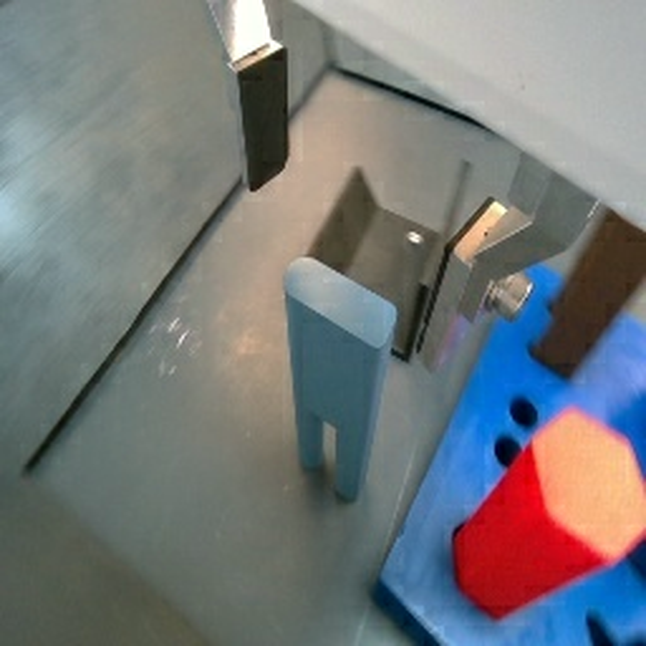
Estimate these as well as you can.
Judging by depth only, is the surface at (54, 172) nearer to the viewer than the surface at (293, 218)? -> yes
Of the two, the surface at (177, 483) and the surface at (112, 107), which one is farther back? -> the surface at (112, 107)
Along the camera's depth axis, how much farther is the surface at (127, 362) than the surface at (334, 563)? No need to be exact. -> approximately 7 centimeters
Measure the straight-line distance from the surface at (54, 172) to the surface at (293, 218). No need to be exact. -> approximately 21 centimeters
depth of the surface at (369, 576)
No need to be exact. -> approximately 26 centimeters
How far from the surface at (177, 483) is the surface at (127, 362)? No need to be exact. -> approximately 10 centimeters
